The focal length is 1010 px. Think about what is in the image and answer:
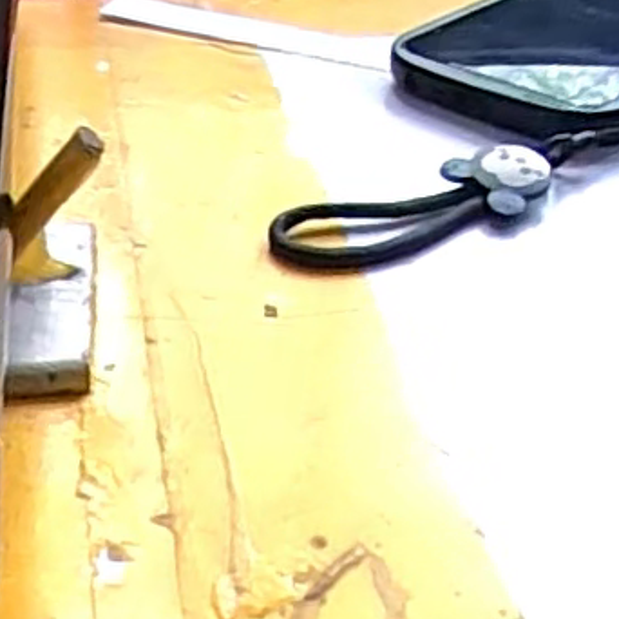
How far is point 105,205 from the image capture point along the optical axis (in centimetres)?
25.6

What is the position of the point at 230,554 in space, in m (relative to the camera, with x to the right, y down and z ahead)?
(-0.013, 0.039, 0.163)

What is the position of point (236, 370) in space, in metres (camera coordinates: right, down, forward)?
(-0.015, 0.012, 0.207)

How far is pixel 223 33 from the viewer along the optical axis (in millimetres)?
358

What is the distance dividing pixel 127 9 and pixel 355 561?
10.49 inches

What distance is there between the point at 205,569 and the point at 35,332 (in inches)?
2.62

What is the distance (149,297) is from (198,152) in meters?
0.070

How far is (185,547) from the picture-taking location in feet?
0.539

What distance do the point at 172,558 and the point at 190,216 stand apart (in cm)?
10.8

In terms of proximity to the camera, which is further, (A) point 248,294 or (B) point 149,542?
(A) point 248,294

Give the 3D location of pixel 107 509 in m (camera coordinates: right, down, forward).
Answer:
(-0.034, 0.034, 0.171)

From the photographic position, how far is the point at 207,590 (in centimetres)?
15.7

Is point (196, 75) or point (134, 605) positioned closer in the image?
point (134, 605)

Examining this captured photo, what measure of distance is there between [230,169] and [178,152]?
0.66 inches

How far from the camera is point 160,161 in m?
0.274

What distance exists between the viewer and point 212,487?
174 millimetres

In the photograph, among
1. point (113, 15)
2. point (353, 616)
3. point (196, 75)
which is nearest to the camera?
point (353, 616)

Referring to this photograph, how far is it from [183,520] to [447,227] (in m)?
0.110

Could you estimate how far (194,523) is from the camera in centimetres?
16.8

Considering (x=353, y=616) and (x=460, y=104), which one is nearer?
(x=353, y=616)

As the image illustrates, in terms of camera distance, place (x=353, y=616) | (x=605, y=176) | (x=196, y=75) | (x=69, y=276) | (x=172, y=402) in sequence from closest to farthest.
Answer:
(x=353, y=616), (x=172, y=402), (x=69, y=276), (x=605, y=176), (x=196, y=75)

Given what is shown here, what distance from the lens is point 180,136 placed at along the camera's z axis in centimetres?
28.6

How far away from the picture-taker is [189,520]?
168 mm
